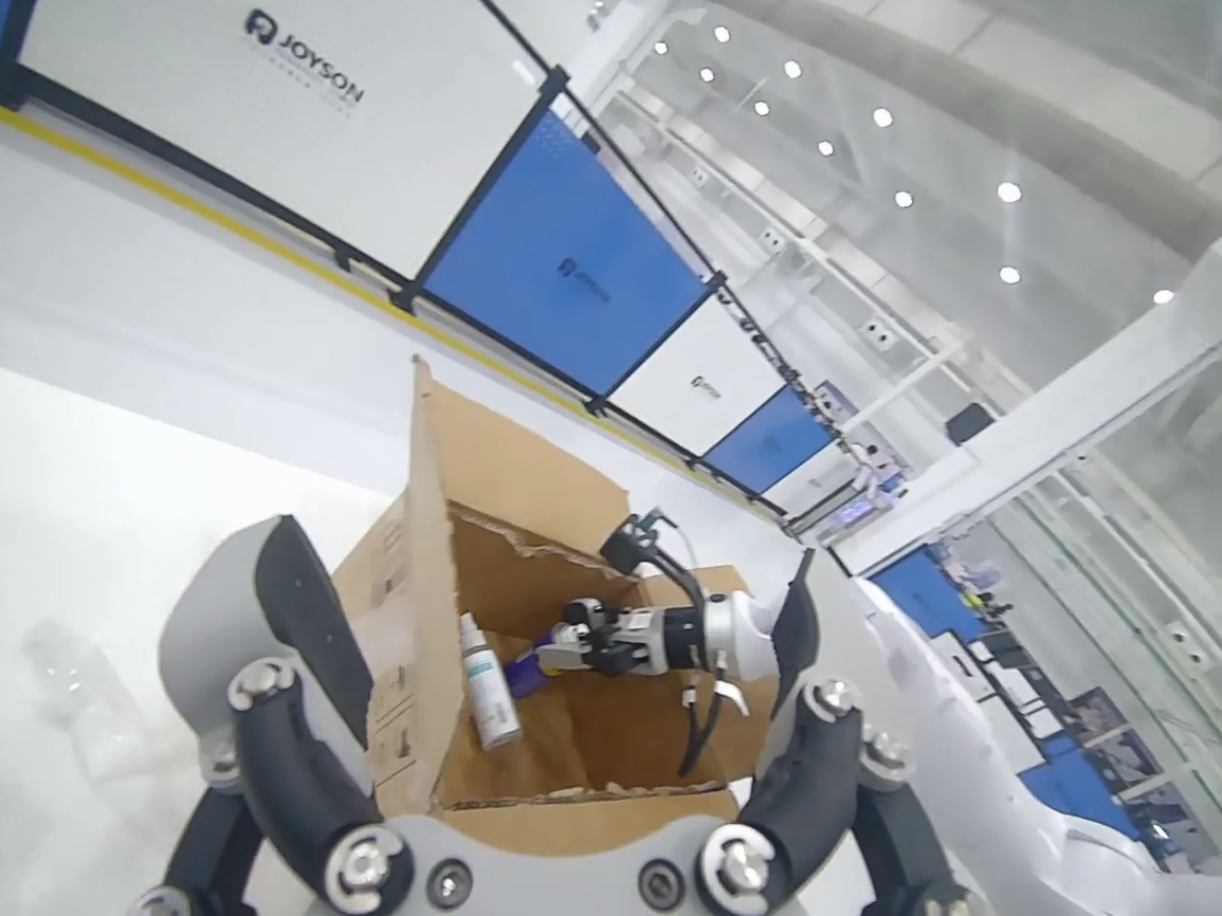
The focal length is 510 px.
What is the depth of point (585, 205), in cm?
238.3
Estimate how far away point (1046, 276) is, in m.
6.273
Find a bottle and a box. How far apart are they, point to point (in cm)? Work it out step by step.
Bottle: at (495, 713), depth ≈ 47.6 cm
Box: at (499, 523), depth ≈ 45.2 cm
Gap across the image ≈ 18.0 cm
Depth gap = 47.6 - 45.2 = 2.4 cm
Total distance = √(gap across the image² + depth gap²) = √(18.0² + 2.4²) = 18.2 cm
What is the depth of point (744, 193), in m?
6.332
